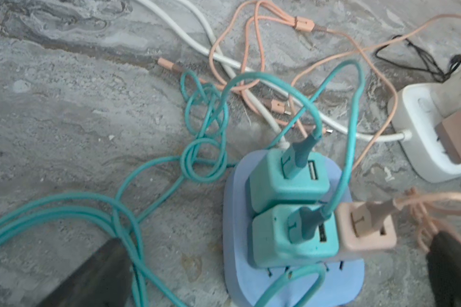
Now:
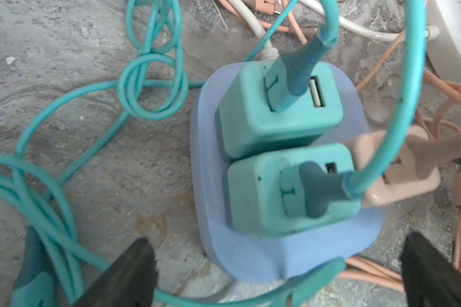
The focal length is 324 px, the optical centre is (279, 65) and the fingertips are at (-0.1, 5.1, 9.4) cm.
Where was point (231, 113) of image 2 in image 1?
[258, 180]
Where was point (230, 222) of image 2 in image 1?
[251, 259]
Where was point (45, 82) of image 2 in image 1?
[130, 153]
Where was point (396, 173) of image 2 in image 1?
[361, 227]
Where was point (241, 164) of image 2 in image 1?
[262, 215]
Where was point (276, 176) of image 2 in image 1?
[285, 217]
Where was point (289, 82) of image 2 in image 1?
[295, 160]
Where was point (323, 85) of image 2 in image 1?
[317, 166]
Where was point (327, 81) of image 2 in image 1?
[320, 163]
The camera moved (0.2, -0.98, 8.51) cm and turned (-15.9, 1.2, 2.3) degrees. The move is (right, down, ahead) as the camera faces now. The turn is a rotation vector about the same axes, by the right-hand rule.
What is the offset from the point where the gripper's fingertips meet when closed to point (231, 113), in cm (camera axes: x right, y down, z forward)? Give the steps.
In image 1: (258, 180)
Lens distortion: small, but non-square pixels can throw off triangulation
Estimated depth: about 12.6 cm
Right of the camera = (x - centre x) * depth / focal length = (231 - 279) * 12.6 / 324 = -1.9 cm
Down from the camera = (y - centre y) * depth / focal length = (113 - 65) * 12.6 / 324 = 1.9 cm
Offset = (right, down, depth) - fingertips = (-1.9, 1.9, 12.6) - (-0.1, 5.1, 9.4) = (-1.8, -3.2, 3.2) cm
Between the fingers? no
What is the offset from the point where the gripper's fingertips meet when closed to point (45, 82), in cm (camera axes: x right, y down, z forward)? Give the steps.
In image 1: (130, 153)
Lens distortion: small
Without the rotation = (130, 153) rotated by (15.9, -1.2, -2.3) degrees = (129, 67)
Parallax in x = 129 - 45 = 84 px
Pixels from centre = 129 - 279 = -150 px
Depth = (focal length * move right - pixels from centre * move ahead) / parallax = (324 * 0.2 - (-150) * 8.51) / 84 = (64.8 - (-1276.5)) / 84 = 1341.3 / 84 = 16.0 cm
Right of the camera = (x - centre x) * depth / focal length = (45 - 279) * 16.0 / 324 = -11.6 cm
Down from the camera = (y - centre y) * depth / focal length = (82 - 65) * 16.0 / 324 = 0.8 cm
Offset = (right, down, depth) - fingertips = (-11.6, 0.8, 16.0) - (-0.1, 5.1, 9.4) = (-11.5, -4.3, 6.6) cm
Between the fingers? no
